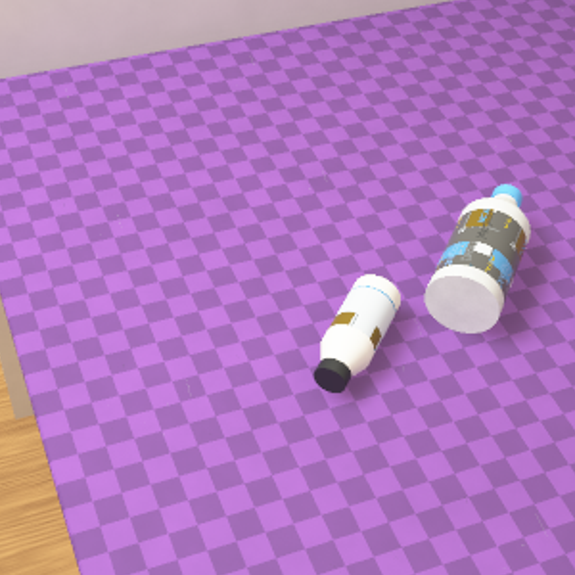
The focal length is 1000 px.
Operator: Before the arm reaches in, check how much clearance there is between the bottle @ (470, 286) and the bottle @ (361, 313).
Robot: ~2.2 cm
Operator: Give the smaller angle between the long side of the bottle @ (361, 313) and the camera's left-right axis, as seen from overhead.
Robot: ~66 deg
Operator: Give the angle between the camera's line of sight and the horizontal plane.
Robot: ~46 deg
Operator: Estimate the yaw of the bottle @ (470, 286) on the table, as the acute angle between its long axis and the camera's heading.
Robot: ~19 deg
